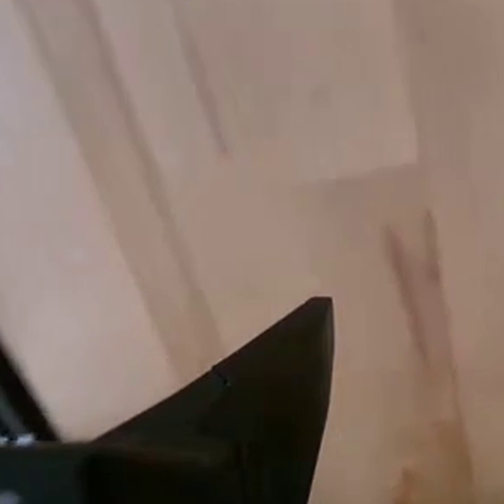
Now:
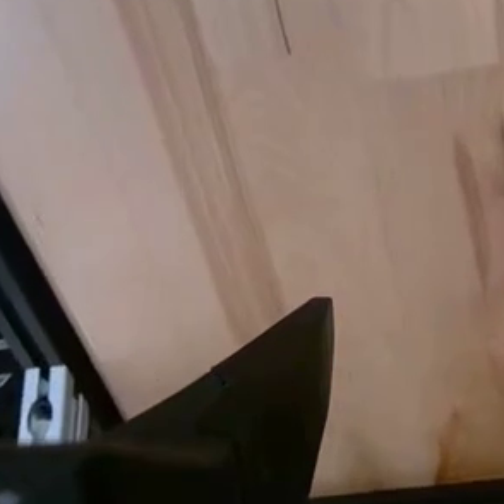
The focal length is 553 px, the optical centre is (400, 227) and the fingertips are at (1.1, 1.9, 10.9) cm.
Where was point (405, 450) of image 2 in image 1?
out of view
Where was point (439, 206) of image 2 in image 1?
[375, 290]
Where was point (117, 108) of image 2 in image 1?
[69, 204]
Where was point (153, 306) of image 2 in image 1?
[107, 373]
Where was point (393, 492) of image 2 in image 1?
out of view
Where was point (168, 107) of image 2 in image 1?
[118, 203]
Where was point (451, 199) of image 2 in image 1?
[386, 284]
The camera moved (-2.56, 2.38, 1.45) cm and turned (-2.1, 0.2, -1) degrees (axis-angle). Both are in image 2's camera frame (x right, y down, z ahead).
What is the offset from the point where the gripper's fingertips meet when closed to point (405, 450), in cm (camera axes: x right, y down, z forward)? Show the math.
Same point in image 1: out of view, so can't triangulate
Estimated depth ≈ 27.1 cm
Right of the camera = (x - centre x) × depth / focal length = (405 - 400) × 27.1 / 553 = 0.2 cm
Down from the camera = (y - centre y) × depth / focal length = (450 - 227) × 27.1 / 553 = 10.9 cm
Offset = (right, down, depth) - fingertips = (0.2, 10.9, 27.1) - (1.1, 1.9, 10.9) = (-0.9, 9.0, 16.2) cm
Is that point where the fingertips would close? no
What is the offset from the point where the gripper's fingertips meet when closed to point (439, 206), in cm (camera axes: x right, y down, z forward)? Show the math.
Same point in image 1: (375, 290)
Lens distortion: small
With the camera's turn undone = (375, 290) rotated by (2.1, -0.2, 1) degrees = (372, 269)
Parallax in x = 372 - 439 = -67 px
Pixels from centre = 372 - 400 = -28 px
Depth = (focal length × move right - pixels from centre × move ahead) / parallax = (553 × (-2.56) - (-28) × 1.45) / (-67) = (-1415.68 - (-40.6)) / (-67) = -1375.08 / (-67) = 20.5 cm
Right of the camera = (x - centre x) × depth / focal length = (439 - 400) × 20.5 / 553 = 1.4 cm
Down from the camera = (y - centre y) × depth / focal length = (206 - 227) × 20.5 / 553 = -0.8 cm
Offset = (right, down, depth) - fingertips = (1.4, -0.8, 20.5) - (1.1, 1.9, 10.9) = (0.3, -2.7, 9.6) cm
Is that point where the fingertips would close? no
